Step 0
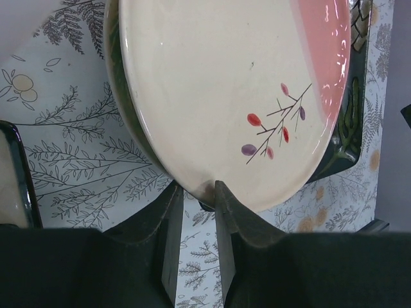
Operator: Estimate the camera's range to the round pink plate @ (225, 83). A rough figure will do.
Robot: ~0.15m
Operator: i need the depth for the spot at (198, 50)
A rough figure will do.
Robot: ~0.13m
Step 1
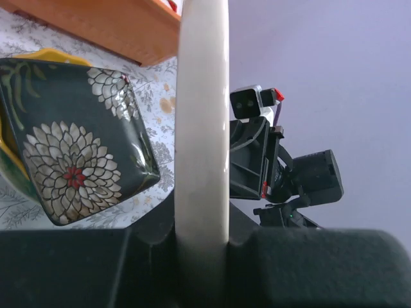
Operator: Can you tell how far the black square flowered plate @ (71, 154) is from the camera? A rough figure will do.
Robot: ~0.31m
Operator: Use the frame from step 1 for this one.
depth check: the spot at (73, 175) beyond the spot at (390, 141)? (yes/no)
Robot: No
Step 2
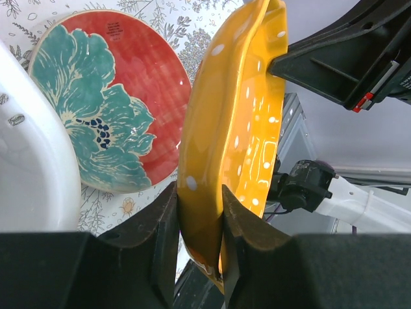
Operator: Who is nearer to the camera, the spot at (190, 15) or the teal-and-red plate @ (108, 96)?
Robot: The teal-and-red plate @ (108, 96)
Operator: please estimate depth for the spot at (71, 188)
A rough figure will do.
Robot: ~0.15m
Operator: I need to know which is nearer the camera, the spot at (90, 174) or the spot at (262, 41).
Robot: The spot at (262, 41)
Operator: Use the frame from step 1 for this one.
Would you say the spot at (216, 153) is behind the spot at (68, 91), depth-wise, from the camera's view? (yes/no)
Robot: No
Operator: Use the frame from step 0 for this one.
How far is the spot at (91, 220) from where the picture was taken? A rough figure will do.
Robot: ~0.18m
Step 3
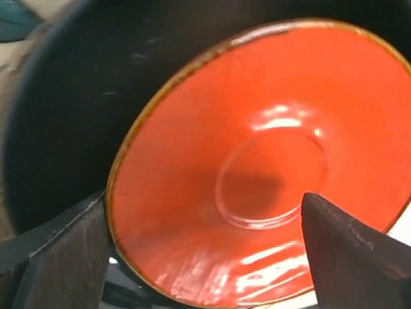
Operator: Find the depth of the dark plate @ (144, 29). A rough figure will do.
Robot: ~0.12m
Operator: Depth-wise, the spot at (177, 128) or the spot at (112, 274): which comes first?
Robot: The spot at (177, 128)
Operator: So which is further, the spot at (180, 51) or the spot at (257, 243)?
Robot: The spot at (257, 243)
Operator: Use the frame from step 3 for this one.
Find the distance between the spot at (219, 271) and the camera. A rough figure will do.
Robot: ~0.16m
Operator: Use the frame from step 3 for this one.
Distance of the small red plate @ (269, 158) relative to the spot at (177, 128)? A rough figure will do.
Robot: ~0.04m
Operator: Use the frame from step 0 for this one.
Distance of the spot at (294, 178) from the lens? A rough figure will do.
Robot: ~0.20m
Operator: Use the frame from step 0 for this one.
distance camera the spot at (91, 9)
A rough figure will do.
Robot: ~0.16m
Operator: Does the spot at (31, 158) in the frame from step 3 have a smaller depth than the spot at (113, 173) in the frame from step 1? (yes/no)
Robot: Yes
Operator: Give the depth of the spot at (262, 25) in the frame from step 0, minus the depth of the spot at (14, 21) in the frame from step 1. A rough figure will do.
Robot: -0.18m
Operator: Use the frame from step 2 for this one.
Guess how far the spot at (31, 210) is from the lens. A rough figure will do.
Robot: ~0.16m
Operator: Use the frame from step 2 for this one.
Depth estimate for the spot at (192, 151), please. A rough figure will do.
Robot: ~0.11m
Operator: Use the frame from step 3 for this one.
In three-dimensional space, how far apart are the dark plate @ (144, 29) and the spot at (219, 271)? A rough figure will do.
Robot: ~0.09m
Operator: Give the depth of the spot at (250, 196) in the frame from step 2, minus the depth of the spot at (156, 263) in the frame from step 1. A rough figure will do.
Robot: 0.21m
